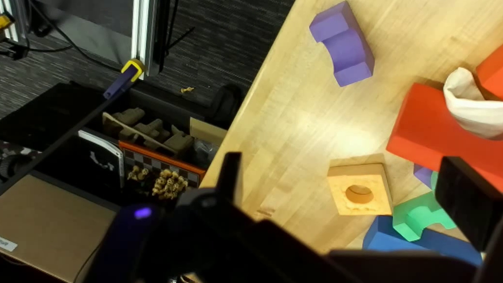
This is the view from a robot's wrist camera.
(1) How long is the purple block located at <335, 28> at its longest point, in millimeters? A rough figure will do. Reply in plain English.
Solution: 80 mm.
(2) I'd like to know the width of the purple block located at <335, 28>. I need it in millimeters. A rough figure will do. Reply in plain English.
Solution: 40 mm or so.
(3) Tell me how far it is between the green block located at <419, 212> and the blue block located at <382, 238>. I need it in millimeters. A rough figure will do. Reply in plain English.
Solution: approx 69 mm
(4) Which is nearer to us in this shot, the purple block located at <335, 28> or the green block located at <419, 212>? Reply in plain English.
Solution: The purple block is closer to the camera.
